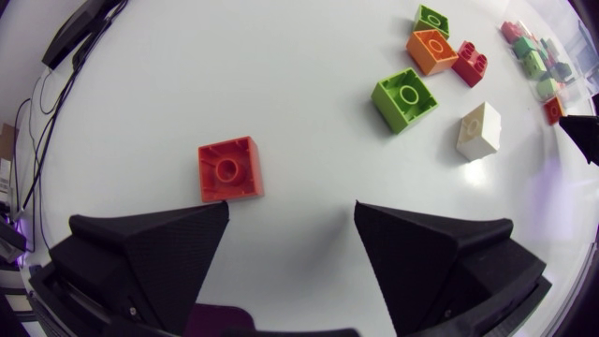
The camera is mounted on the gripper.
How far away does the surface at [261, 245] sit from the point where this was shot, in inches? Its depth is about 4.6 in.
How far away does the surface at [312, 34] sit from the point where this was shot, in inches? Its depth is about 6.1 in.
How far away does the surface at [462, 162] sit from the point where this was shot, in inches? Its depth is about 4.7 in.
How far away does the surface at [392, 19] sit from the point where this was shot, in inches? Its depth is about 6.2 in.
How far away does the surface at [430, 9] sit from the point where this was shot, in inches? Its depth is about 5.2 in.
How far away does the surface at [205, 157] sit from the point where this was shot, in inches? Its depth is about 4.6 in.
